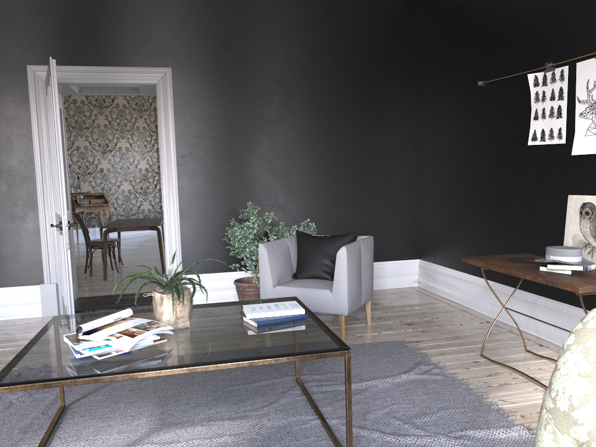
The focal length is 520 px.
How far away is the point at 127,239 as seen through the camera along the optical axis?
1305cm

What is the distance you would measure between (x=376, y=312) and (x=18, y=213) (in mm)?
3728

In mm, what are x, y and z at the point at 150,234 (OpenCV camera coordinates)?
(-4014, 12, 14039)

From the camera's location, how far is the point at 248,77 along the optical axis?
5599 millimetres

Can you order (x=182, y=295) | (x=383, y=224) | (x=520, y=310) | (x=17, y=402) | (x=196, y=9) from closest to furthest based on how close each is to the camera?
(x=182, y=295), (x=17, y=402), (x=520, y=310), (x=196, y=9), (x=383, y=224)

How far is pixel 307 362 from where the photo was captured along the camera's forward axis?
3.69 meters

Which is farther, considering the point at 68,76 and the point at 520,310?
the point at 68,76

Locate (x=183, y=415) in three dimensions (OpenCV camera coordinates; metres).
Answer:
(-0.65, 1.02, 2.91)

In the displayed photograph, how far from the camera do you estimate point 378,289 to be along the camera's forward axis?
6110 millimetres

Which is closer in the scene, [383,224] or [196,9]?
[196,9]

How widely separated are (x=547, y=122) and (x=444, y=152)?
63.1 inches

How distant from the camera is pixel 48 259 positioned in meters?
5.30

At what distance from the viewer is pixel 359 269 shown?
13.7 ft

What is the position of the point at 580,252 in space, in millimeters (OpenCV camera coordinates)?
(1638, 107, 2991)

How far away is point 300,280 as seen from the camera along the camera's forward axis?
14.2ft

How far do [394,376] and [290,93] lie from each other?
11.5 feet

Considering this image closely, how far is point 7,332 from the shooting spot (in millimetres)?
4760

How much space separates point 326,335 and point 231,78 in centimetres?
388

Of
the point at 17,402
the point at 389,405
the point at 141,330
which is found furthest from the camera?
the point at 17,402

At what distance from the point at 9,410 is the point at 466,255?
4109 mm

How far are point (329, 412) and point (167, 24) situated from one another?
14.1 ft

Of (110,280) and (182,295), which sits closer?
(182,295)

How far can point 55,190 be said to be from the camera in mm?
4837
